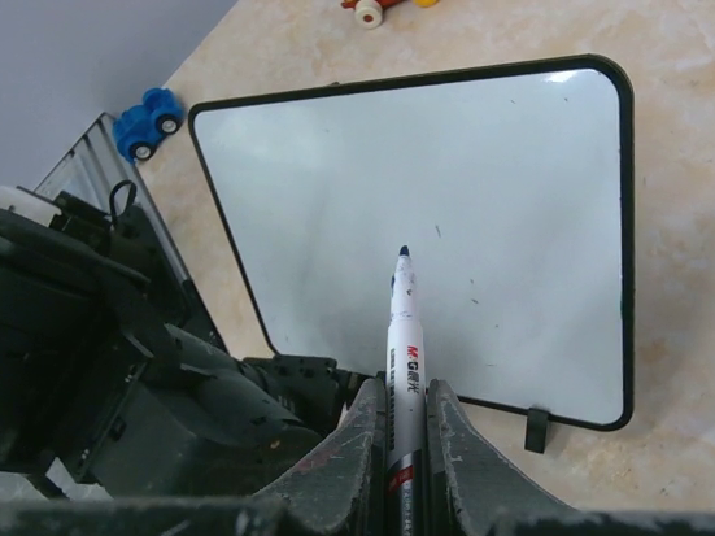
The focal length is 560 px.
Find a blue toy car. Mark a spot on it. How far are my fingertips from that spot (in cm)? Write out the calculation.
Where the fingertips would meet: at (413, 393), depth ≈ 14.9 cm
Blue toy car: at (151, 120), depth ≈ 66.9 cm
Ahead = object depth − fingertip depth = 66.9 − 14.9 = 52.0 cm
Right of the fingertips ≈ -33.0 cm
Down from the fingertips ≈ -25.5 cm
Straight-line distance = √(ahead² + right² + down²) = √(52.0² + (-33.0)² + (-25.5)²) = 66.7 cm
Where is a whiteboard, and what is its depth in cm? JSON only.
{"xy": [463, 165], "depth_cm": 28.4}
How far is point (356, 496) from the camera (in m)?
0.073
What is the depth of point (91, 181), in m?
0.740
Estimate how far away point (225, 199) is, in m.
0.379
